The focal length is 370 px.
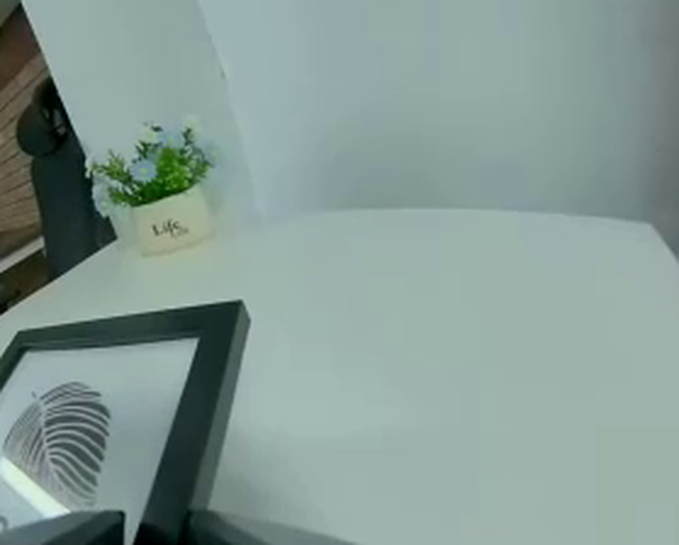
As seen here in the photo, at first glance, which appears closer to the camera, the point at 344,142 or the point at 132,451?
the point at 132,451

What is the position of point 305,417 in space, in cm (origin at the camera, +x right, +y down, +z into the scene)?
(-1.6, 8.7, 21.8)

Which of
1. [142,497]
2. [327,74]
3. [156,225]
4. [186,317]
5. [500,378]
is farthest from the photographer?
[327,74]

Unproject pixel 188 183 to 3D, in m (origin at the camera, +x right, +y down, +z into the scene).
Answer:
(-0.200, -0.131, 0.490)

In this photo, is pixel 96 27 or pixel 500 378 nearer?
pixel 500 378

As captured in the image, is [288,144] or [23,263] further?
[23,263]

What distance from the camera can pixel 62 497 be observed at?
0.289 feet

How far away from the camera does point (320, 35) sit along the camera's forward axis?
0.527 meters

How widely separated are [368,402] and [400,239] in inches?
9.58

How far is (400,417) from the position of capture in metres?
0.216

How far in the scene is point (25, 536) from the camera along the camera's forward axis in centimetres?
5.0

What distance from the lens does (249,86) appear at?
0.526m

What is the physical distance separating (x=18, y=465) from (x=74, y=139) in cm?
89.4

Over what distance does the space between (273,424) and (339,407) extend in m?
0.042

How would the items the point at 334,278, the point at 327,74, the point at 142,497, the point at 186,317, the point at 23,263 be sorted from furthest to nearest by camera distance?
the point at 23,263 → the point at 327,74 → the point at 334,278 → the point at 186,317 → the point at 142,497

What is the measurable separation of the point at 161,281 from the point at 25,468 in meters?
0.349

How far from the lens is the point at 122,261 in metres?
0.513

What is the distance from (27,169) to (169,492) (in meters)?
1.544

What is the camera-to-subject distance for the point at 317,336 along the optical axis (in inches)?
11.46

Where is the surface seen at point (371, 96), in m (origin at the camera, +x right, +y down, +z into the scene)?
(0.058, -0.255, 0.562)

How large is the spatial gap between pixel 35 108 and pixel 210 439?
98.5 centimetres

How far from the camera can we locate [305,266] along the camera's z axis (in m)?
0.405

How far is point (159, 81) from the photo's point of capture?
52.3 cm
